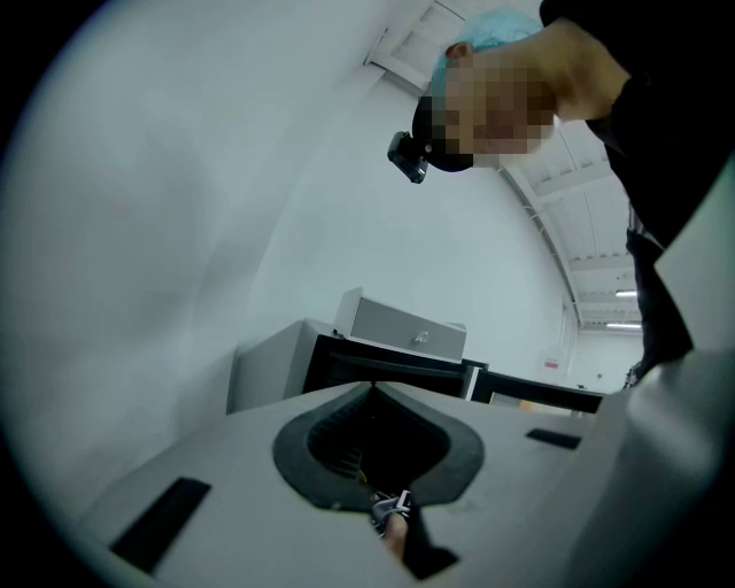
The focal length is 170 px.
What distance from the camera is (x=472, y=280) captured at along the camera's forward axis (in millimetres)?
893

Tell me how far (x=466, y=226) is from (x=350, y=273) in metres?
0.754

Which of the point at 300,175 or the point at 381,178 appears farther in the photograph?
the point at 381,178

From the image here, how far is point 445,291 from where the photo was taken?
0.798 m

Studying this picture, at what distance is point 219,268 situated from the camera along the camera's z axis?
15.30 inches

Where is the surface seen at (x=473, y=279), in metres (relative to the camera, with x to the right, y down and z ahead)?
(0.599, -0.079, 0.898)

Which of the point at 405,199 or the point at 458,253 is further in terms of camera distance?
the point at 458,253

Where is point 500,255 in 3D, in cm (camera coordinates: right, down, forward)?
(94.0, -27.2, 105.2)

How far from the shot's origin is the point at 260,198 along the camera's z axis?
43.4 cm

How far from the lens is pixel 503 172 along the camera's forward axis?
1199mm

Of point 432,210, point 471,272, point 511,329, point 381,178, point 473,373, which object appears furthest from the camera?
point 511,329

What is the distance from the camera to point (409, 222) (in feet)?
2.321

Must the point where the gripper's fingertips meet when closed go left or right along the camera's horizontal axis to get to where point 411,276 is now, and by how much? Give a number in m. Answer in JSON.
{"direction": "right", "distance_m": 0.173}

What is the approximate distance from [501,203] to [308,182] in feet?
4.750

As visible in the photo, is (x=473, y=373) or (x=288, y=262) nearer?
(x=473, y=373)

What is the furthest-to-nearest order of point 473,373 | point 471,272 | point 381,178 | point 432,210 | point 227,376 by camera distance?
point 471,272 > point 432,210 > point 381,178 > point 227,376 > point 473,373

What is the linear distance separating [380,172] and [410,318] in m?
0.665

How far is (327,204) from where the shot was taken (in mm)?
559

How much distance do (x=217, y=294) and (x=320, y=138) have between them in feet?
2.152

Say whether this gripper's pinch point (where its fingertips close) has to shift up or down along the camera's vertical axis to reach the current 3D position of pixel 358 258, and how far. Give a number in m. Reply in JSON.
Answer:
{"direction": "up", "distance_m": 0.178}

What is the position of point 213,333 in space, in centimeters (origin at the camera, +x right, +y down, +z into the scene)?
(-42.5, 11.0, 37.5)

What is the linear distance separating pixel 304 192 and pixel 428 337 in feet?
1.893

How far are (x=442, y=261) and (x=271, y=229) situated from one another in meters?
0.727

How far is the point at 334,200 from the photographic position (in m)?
0.568

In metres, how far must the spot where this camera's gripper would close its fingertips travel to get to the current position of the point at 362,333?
0.143

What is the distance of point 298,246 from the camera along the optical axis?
0.520 m

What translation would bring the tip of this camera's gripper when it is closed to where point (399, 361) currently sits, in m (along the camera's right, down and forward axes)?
(0.044, 0.061, 0.170)
